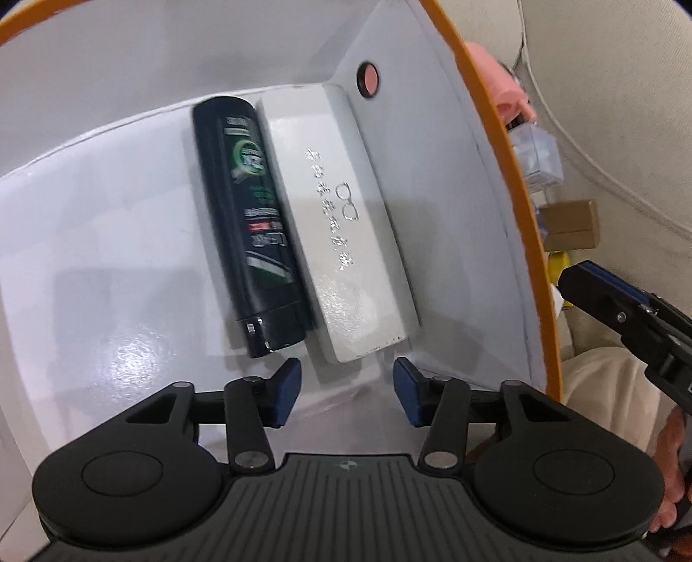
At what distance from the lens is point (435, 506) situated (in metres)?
0.048

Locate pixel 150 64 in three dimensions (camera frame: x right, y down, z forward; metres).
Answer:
(-0.110, -0.120, 0.111)

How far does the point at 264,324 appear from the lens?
0.498ft

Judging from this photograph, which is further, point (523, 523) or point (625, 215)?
point (625, 215)

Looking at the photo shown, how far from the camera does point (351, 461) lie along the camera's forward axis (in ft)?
0.201

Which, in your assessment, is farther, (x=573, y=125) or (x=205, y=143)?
(x=573, y=125)

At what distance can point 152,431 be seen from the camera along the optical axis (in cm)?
6.1

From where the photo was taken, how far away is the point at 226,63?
0.140m

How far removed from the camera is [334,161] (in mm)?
174

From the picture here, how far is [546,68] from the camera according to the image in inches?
9.59

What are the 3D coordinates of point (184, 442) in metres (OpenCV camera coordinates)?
(-0.040, 0.036, 0.060)

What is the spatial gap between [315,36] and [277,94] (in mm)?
44

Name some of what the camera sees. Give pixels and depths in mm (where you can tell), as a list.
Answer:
- white glasses case (342, 225)
- black bottle (247, 225): 150 mm

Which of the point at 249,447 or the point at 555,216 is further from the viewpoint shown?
the point at 555,216

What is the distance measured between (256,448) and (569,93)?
0.391 meters

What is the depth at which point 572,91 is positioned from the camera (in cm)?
23.3

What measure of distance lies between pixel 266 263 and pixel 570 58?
1.209ft

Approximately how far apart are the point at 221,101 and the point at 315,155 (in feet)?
0.212
